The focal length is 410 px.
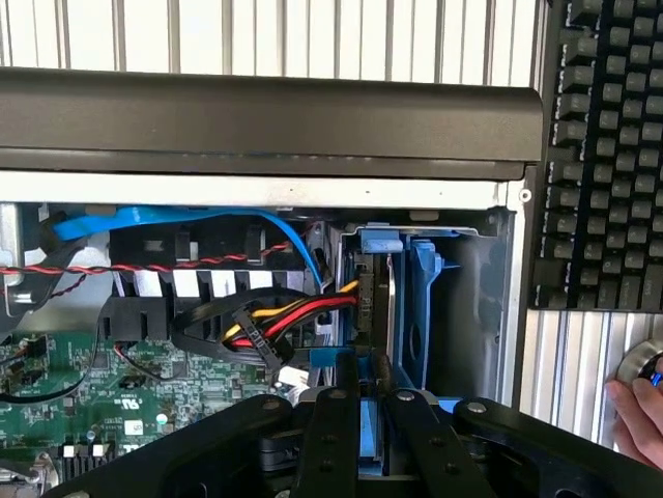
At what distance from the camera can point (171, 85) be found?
0.482ft

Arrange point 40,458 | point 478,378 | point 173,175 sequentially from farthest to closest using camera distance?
point 40,458 > point 478,378 > point 173,175

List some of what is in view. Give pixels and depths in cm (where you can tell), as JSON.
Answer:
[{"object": "disk", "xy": [381, 301], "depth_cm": 17.9}, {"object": "blue flat cable", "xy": [174, 215]}, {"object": "black keyboard", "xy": [606, 156], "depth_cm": 29.7}]

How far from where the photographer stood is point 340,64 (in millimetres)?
313

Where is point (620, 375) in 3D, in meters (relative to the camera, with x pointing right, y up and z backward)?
(0.257, -0.108, -0.358)

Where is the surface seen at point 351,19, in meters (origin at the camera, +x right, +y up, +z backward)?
(0.016, 0.179, -0.310)

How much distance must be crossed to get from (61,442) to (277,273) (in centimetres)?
24.0

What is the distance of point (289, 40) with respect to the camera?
0.308m

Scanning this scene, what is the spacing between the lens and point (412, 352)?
218 mm

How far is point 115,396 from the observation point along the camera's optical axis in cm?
31.0

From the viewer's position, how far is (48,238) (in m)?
0.174

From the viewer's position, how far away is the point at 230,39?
12.04 inches

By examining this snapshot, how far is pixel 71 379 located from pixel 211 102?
0.268 m

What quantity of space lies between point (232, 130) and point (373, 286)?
0.085 meters

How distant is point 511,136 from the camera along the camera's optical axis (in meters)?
0.155

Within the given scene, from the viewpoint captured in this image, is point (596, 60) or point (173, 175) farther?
point (596, 60)

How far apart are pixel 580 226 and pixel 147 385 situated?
1.151 ft

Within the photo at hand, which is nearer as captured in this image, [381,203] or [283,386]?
[381,203]
